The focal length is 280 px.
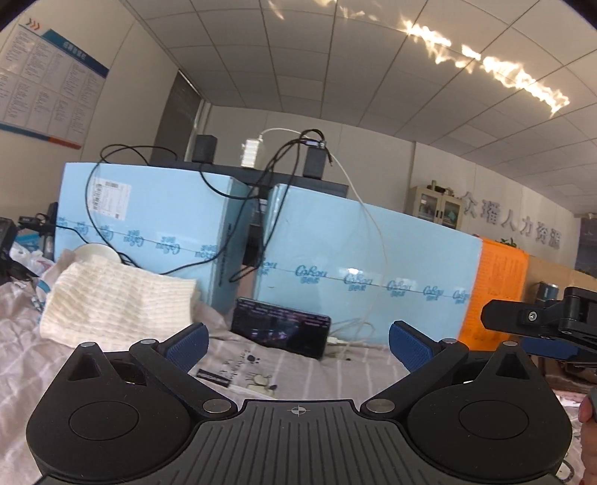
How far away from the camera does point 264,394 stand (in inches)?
11.92

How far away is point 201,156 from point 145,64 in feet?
8.89

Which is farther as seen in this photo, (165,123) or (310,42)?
(165,123)

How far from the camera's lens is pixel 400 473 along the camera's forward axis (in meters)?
0.04

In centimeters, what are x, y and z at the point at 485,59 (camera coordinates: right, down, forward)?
(151.6, -161.1, 146.1)

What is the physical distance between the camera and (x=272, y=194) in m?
0.44

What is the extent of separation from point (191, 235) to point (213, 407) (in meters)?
0.44

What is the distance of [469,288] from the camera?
1.751ft

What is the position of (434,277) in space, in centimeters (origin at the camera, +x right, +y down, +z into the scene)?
(26.6, 4.2, 50.9)

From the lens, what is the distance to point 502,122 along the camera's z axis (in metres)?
2.30

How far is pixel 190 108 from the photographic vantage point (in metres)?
3.38

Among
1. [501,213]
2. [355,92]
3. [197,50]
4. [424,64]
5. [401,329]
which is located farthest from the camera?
[501,213]

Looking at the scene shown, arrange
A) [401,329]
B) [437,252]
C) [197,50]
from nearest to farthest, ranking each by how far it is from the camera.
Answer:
[401,329] → [437,252] → [197,50]

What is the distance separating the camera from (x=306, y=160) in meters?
0.51

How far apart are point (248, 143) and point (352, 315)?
0.38m

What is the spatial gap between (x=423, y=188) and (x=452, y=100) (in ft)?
4.89

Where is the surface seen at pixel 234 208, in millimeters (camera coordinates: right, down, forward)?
(-117, -85, 478)

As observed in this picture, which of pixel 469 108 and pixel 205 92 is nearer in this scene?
pixel 469 108

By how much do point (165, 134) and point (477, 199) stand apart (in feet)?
15.63

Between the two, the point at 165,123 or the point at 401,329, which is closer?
the point at 401,329

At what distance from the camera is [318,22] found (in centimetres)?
167.2

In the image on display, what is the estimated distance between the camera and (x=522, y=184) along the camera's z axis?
379.7 centimetres

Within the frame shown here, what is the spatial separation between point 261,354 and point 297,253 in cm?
17.2
